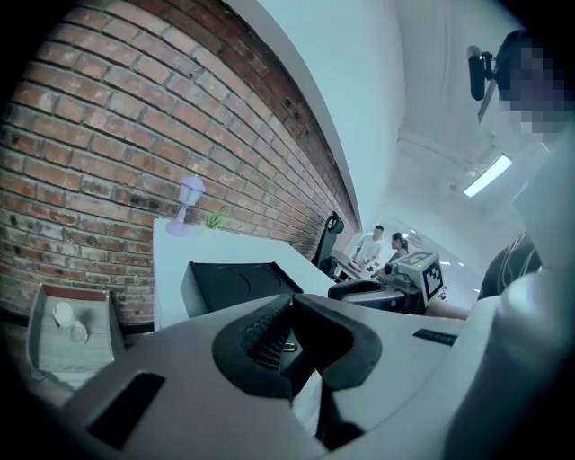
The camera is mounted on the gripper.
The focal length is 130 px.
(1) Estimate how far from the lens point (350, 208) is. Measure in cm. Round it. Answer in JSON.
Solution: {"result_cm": 177}
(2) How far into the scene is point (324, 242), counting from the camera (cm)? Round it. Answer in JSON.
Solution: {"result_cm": 96}
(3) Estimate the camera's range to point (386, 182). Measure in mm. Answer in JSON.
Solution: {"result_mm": 2217}
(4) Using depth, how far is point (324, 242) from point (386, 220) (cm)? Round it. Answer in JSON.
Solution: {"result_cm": 297}
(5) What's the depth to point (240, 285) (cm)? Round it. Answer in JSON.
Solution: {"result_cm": 24}
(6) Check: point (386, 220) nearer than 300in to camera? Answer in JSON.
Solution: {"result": true}
